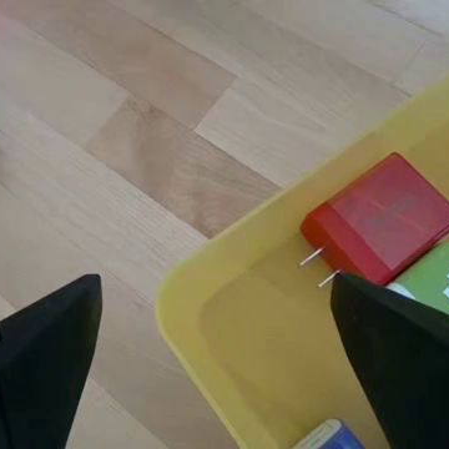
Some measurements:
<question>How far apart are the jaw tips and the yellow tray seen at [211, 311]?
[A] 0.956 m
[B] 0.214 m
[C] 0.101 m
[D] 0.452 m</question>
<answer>[C]</answer>
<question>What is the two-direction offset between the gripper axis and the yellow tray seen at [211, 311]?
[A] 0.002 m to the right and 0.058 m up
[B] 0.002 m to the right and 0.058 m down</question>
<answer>[B]</answer>
